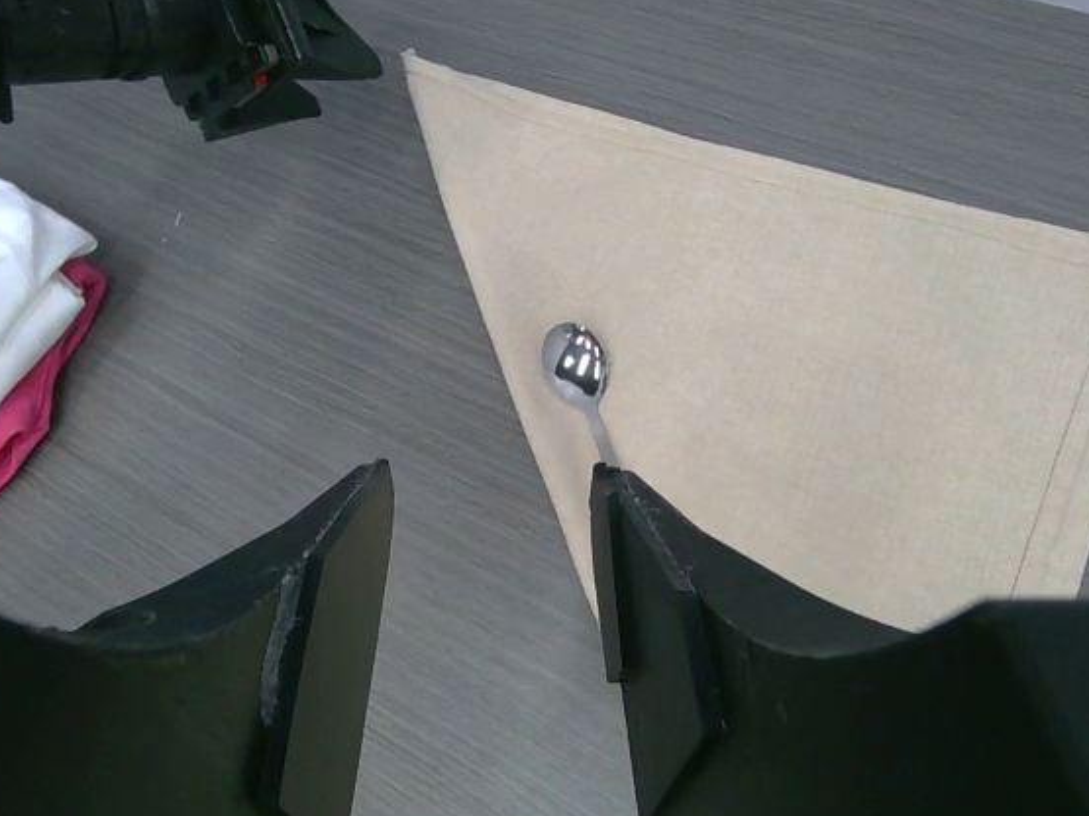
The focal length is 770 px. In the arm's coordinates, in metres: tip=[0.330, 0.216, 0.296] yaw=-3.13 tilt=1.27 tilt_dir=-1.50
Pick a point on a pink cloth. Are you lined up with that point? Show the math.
Pink cloth: at (8, 436)
Where the gripper would land if it went straight down: (601, 630)
Gap right in the picture ≈ -0.360 m
Gap up in the picture ≈ 0.117 m
Picture right, in the arm's axes = (cos(yaw), sin(yaw)) = (cos(-3.13), sin(-3.13)) = (-1.000, -0.012)
Picture up, in the arm's axes = (-sin(yaw), cos(yaw)) = (0.012, -1.000)
Move = gap right × picture right + gap up × picture up = -0.360 × (-1.000, -0.012) + 0.117 × (0.012, -1.000) = (0.361, -0.113) m
Target = tip + move = (0.330, 0.216) + (0.361, -0.113) = (0.691, 0.103) m
Length of the move = √(0.361² + (-0.113)²) = 0.378 m
Lined up (within 0.02 m)? 0.378 ≥ 0.02, so no
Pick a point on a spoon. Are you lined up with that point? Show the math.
Spoon: at (575, 363)
Where the gripper would land if it went straight down: (601, 630)
Gap right in the picture ≈ -0.005 m
Gap up in the picture ≈ 0.141 m
Picture right, in the arm's axes = (cos(yaw), sin(yaw)) = (cos(-3.13), sin(-3.13)) = (-1.000, -0.012)
Picture up, in the arm's axes = (-sin(yaw), cos(yaw)) = (0.012, -1.000)
Move = gap right × picture right + gap up × picture up = -0.005 × (-1.000, -0.012) + 0.141 × (0.012, -1.000) = (0.007, -0.141) m
Target = tip + move = (0.330, 0.216) + (0.007, -0.141) = (0.337, 0.075) m
Length of the move = √(0.007² + (-0.141)²) = 0.141 m
Lined up (within 0.02 m)? 0.141 ≥ 0.02, so no
